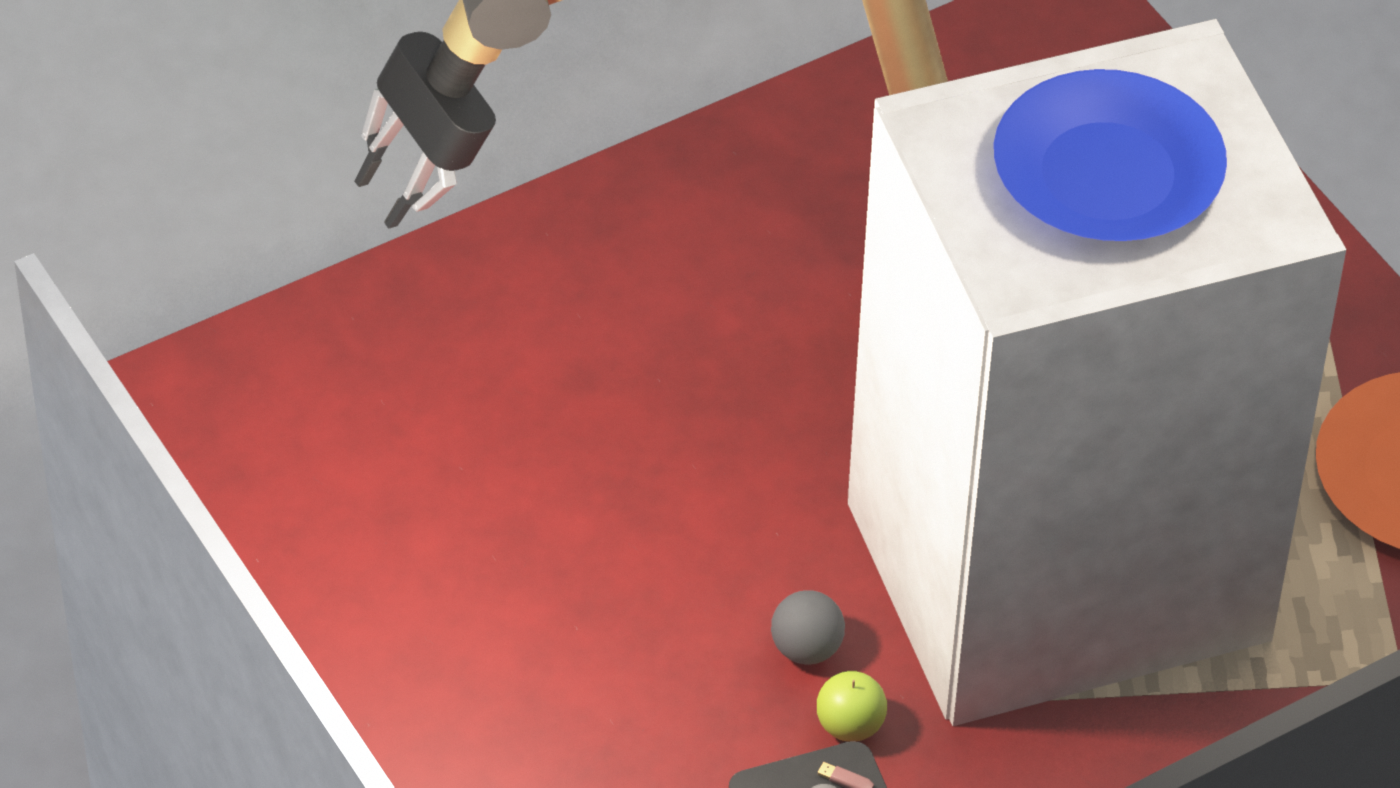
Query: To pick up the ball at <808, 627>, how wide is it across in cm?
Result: About 7 cm.
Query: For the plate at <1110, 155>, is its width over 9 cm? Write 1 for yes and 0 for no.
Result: 1
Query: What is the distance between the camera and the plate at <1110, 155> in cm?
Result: About 386 cm.
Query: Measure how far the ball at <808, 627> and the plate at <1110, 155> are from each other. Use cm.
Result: About 55 cm.
